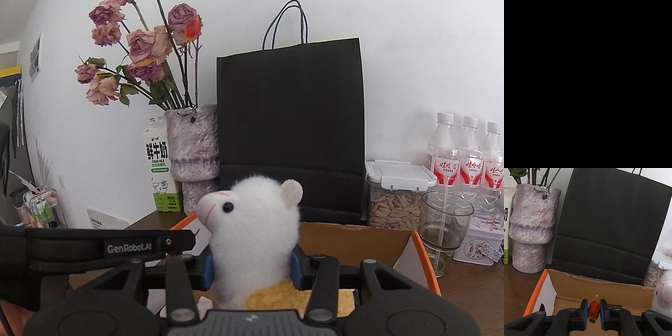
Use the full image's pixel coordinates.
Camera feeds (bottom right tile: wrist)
1. Which would the camera see as farther away: the black paper bag at x=613, y=230 or the small red-orange flower bud at x=594, y=310?
black paper bag
2. The spot at x=532, y=207 is how far from the small red-orange flower bud at x=594, y=310? [mm] Number only.
281
3. I'd like the distance from the camera to the spot at x=532, y=207. [mm] Number only.
313
4. From where the camera is, is the open cardboard box at x=605, y=287 the more distant one compared to the spot at x=558, y=211? (Y/N)
N
5. Along the camera's viewing axis, how much farther is the spot at x=555, y=212 than the spot at x=568, y=295? [mm] Number only.
55
6. If I'm looking through this camera, how far away is the spot at x=551, y=219? [mm] Number only.
359
7. Camera distance of the spot at x=516, y=206? [mm] Number only.
319
8. How much distance separates the camera from the spot at x=651, y=225? [mm] Number only.
330
